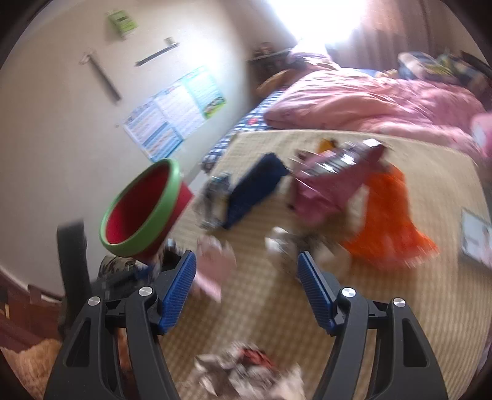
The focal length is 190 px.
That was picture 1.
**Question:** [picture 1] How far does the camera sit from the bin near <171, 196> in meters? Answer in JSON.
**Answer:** {"estimate_m": 0.30}

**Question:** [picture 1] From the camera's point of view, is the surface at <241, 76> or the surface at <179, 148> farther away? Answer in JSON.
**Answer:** {"estimate": "surface at <241, 76>"}

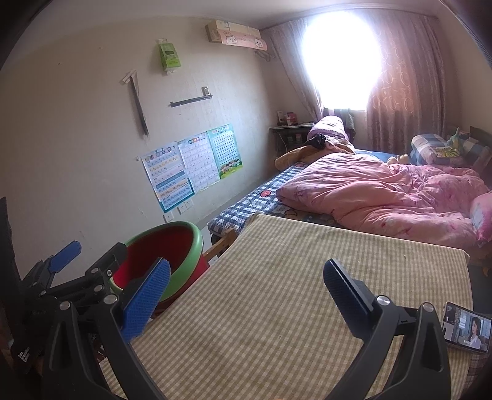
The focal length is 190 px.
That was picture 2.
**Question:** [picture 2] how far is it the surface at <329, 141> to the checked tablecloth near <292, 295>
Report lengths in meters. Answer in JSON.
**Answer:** {"estimate_m": 1.59}

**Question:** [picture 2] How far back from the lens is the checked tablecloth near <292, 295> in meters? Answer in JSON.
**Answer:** {"estimate_m": 0.27}

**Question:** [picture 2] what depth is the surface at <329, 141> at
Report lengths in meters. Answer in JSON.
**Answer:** {"estimate_m": 1.51}

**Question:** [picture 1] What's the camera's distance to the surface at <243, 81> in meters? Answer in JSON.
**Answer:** {"estimate_m": 2.13}

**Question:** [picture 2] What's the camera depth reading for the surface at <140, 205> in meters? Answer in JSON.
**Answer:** {"estimate_m": 1.46}

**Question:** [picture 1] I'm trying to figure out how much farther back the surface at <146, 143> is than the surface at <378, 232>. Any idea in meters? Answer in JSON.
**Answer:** {"estimate_m": 1.28}

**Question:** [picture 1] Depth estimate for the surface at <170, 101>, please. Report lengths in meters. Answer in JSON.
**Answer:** {"estimate_m": 1.49}

